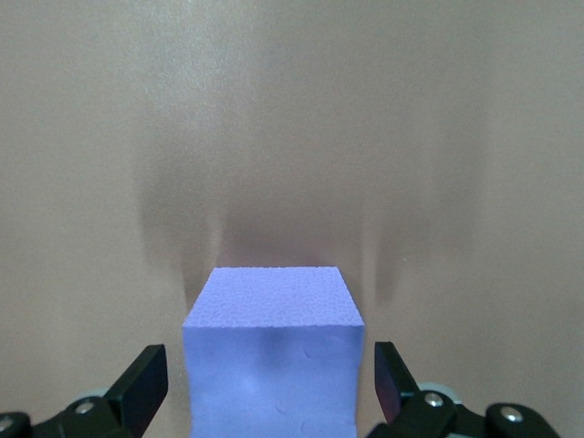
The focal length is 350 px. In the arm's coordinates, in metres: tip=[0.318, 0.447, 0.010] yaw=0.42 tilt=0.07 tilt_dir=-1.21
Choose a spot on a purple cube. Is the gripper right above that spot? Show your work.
Purple cube: pixel (272, 351)
Where the gripper would land: (270, 349)
Error right in the image ≈ 0.003 m
Error up in the image ≈ 0.025 m
Image right, in the arm's axes = (cos(yaw), sin(yaw)) = (cos(0.42), sin(0.42)) = (0.913, 0.408)
Image up, in the arm's axes = (-sin(yaw), cos(yaw)) = (-0.408, 0.913)
Move = error right × image right + error up × image up = 0.003 × (0.913, 0.408) + 0.025 × (-0.408, 0.913) = (-0.007, 0.024) m
New position = tip + move = (0.318, 0.447) + (-0.007, 0.024) = (0.311, 0.471) m
Length of the move = √((-0.007)² + 0.024²) = 0.025 m
Lined up (within 0.02 m)? 0.025 ≥ 0.02, so no
